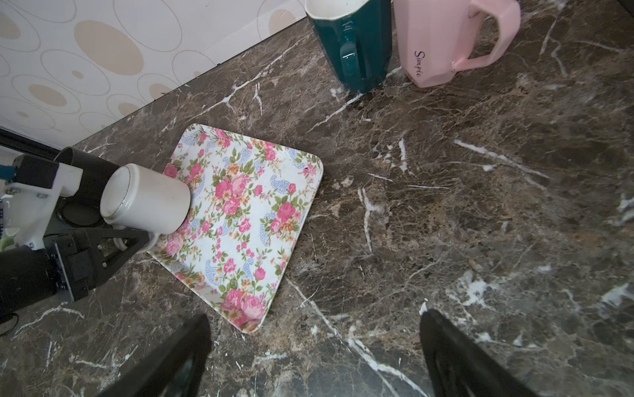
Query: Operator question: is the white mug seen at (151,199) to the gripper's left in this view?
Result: Yes.
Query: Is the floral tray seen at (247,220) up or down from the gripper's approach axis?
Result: Down.
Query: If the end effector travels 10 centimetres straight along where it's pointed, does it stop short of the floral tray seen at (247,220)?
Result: Yes.
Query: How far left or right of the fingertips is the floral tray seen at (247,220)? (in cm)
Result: 9.4 centimetres left.
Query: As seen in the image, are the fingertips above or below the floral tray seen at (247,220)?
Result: Below.
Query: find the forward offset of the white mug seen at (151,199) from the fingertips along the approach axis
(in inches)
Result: 8.3 inches.
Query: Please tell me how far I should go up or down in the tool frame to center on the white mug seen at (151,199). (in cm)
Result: 5.2 centimetres down.
